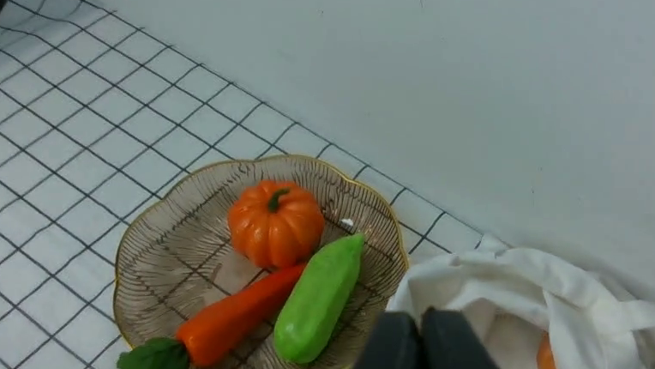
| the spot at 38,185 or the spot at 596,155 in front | spot at 596,155 |
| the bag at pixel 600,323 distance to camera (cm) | 55.2 |
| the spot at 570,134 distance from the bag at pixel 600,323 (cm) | 14.2 |
